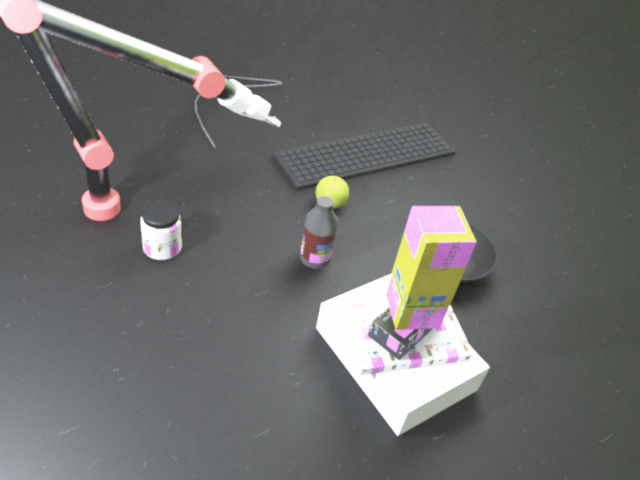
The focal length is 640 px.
- Measure the straight-line distance from the keyboard at (x=362, y=154) to the box at (x=429, y=266). Measure in centimetres. Number only.
= 65.0
- Measure the straight-line distance from the jar at (x=161, y=230) to the bottle at (x=319, y=234). Measure in centimetres. Number only.
= 28.5
- Measure the straight-line distance from the spot at pixel (x=376, y=391) to the spot at pixel (x=427, y=389). Measure in centimetres. Number only.
= 8.2
- Measure the straight-line distance from the spot at pixel (x=560, y=246) to the spot at pixel (x=370, y=255). Measure in centimetres. Number only.
= 43.0
- Measure the straight-line distance from the spot at pixel (x=157, y=236) to the spot at pixel (x=327, y=234). Measure in centimetres. Number only.
= 30.8
- Need depth of the keyboard at (x=362, y=154) from the camera. Measure in centimetres. Number only.
= 149.6
